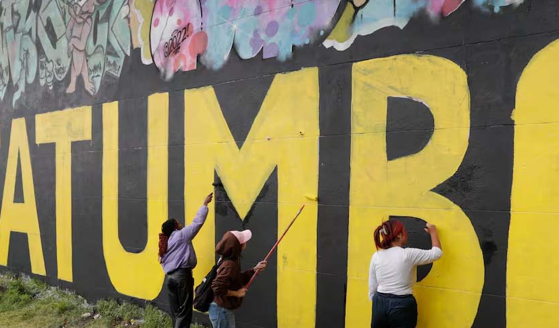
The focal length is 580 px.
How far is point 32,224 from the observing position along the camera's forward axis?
1079 cm

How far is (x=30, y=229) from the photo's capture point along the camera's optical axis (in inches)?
428

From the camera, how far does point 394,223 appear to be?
5052 mm

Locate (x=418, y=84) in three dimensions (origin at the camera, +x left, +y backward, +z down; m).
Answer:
(-1.28, -5.34, -0.73)

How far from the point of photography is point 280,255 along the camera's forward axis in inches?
256

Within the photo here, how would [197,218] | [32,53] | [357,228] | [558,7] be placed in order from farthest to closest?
1. [32,53]
2. [197,218]
3. [357,228]
4. [558,7]

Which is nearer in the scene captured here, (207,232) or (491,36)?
(491,36)

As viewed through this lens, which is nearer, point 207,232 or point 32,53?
point 207,232

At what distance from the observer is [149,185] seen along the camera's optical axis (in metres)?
8.31

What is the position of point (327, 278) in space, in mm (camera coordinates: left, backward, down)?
(-504, -6033, 1206)

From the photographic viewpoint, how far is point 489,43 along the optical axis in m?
4.89

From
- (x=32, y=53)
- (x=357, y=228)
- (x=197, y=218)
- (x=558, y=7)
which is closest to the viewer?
(x=558, y=7)

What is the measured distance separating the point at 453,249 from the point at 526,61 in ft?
5.57

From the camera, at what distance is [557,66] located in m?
4.51

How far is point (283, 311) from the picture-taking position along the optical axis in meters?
6.48

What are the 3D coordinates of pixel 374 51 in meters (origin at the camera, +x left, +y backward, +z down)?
(-0.93, -5.69, -1.09)

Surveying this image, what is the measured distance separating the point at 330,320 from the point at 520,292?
2060 mm

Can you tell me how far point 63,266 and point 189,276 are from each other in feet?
12.8

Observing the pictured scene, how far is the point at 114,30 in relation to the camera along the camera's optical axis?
357 inches

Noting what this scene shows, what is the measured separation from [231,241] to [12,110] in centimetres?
779

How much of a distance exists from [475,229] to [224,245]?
2268 mm

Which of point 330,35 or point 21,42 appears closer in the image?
point 330,35

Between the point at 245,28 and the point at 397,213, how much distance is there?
2.97 meters
